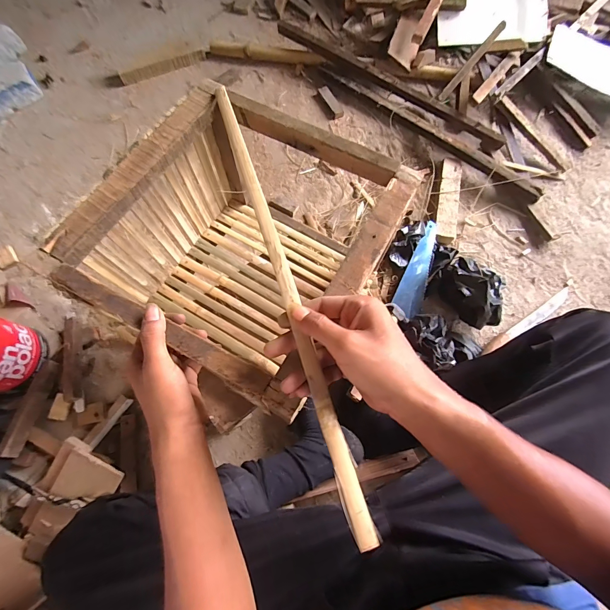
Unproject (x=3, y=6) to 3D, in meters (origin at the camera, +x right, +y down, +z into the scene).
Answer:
(-1.028, -1.019, 1.113)

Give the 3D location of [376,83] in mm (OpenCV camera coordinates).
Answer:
(210, -655, 965)

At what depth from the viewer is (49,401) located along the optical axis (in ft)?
2.275

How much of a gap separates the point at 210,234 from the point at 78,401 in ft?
1.520

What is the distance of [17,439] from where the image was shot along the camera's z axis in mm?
647

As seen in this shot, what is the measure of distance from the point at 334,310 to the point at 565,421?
14.07 inches

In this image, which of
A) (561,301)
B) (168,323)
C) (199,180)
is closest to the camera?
(168,323)

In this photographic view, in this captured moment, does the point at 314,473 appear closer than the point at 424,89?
Yes

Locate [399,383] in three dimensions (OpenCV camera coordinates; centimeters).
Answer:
(7.0, 5.8, 24.3)

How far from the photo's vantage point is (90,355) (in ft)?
2.437

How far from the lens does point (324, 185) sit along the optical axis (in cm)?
90.6

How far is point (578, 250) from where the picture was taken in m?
0.894

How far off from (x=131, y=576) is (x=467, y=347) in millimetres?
744

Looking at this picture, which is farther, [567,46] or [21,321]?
[567,46]

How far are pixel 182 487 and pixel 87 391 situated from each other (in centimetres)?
55.3

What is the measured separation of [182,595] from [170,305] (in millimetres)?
394

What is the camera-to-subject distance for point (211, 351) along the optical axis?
31.2cm

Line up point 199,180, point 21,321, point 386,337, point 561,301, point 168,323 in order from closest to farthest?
point 386,337 → point 168,323 → point 199,180 → point 21,321 → point 561,301

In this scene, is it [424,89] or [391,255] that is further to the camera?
[424,89]

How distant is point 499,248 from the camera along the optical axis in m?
0.887

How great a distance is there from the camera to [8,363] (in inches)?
25.11

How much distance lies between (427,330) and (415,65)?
0.824 meters

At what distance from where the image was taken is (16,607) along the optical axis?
0.528m
